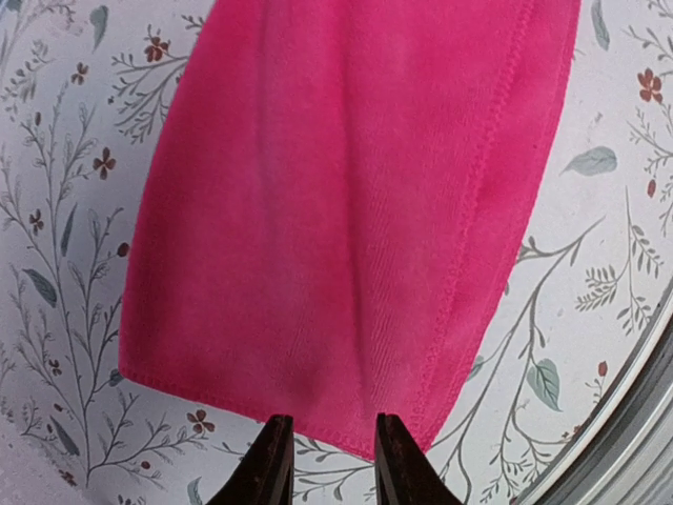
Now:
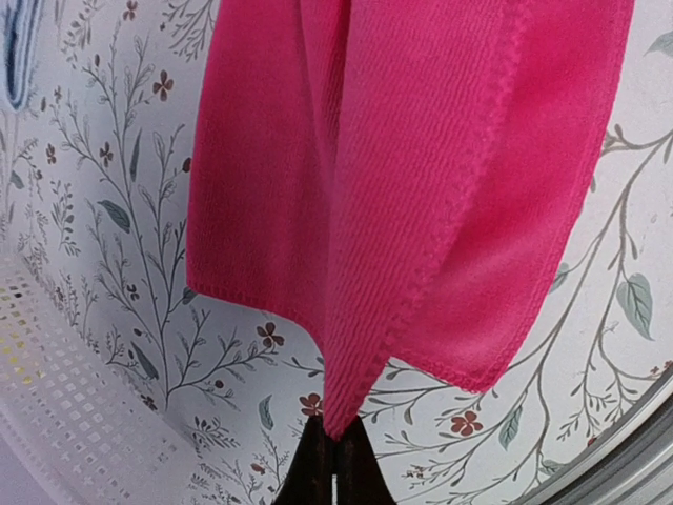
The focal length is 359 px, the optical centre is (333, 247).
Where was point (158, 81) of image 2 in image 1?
[99, 157]
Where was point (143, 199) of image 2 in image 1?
[72, 276]
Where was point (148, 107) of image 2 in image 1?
[86, 183]
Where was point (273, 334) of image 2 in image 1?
[204, 420]
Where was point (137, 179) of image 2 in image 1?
[67, 254]
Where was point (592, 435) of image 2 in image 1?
[512, 495]
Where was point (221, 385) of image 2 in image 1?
[147, 466]
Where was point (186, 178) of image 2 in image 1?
[121, 263]
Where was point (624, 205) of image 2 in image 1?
[533, 304]
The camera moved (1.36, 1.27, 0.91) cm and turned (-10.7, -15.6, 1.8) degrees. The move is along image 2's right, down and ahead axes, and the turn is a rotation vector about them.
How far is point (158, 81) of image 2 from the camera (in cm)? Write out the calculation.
In image 1: (99, 157)
Lens distortion: too large to triangulate
Depth ≈ 14.7 cm
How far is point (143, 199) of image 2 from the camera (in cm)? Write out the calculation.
In image 1: (72, 276)
Lens distortion: too large to triangulate
Depth ≈ 17.4 cm
